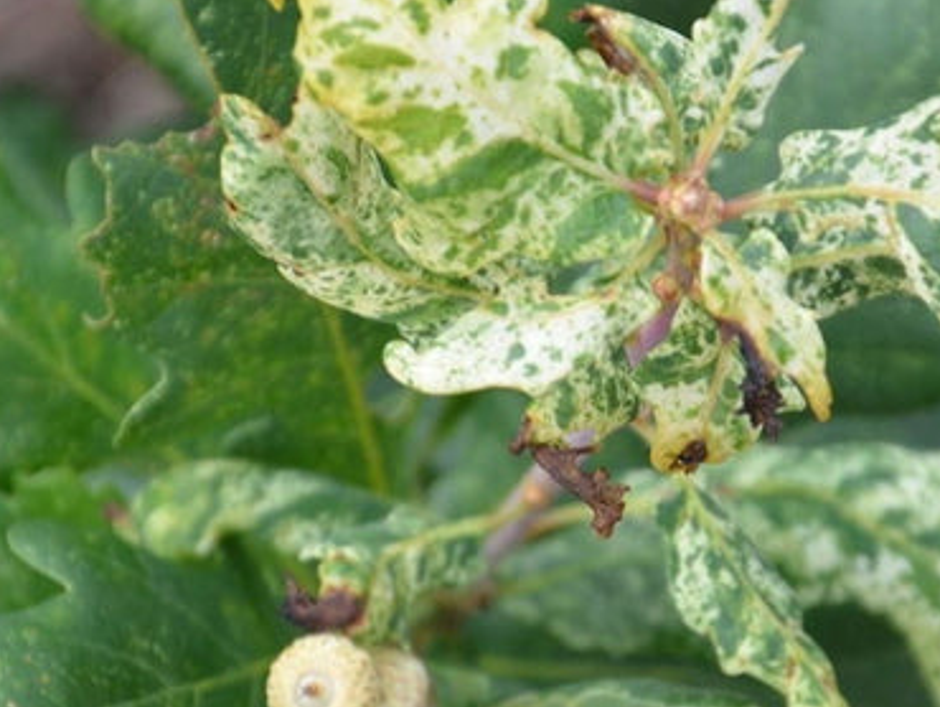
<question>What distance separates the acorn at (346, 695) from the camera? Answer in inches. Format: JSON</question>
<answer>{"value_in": 18.5}</answer>
